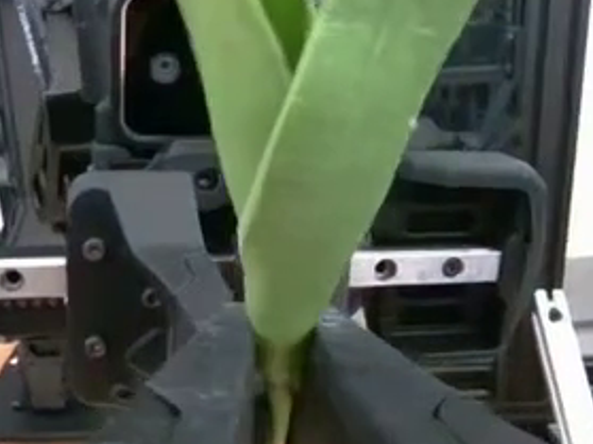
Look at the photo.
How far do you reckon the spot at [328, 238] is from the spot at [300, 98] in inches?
~0.8 inches
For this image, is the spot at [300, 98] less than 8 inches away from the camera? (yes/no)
yes
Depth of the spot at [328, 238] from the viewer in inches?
~3.8 inches
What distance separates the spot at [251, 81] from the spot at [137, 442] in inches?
~2.1 inches
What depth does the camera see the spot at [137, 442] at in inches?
~2.5 inches
